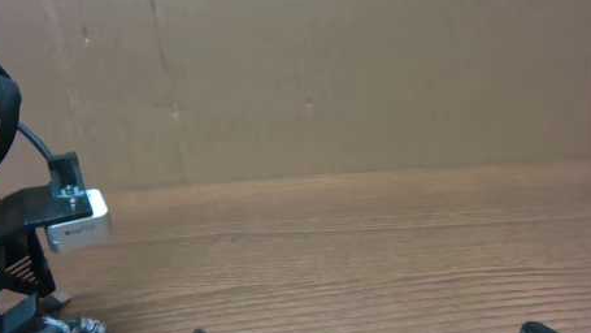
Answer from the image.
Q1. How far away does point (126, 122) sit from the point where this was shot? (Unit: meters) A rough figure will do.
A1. 0.62 meters.

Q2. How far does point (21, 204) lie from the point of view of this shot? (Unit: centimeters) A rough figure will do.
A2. 29 centimeters.

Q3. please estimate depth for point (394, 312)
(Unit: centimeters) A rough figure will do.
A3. 35 centimeters.

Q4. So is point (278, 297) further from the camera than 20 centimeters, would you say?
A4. Yes.

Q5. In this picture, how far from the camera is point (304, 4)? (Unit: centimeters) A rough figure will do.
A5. 56 centimeters.

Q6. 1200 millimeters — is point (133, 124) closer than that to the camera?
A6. Yes.

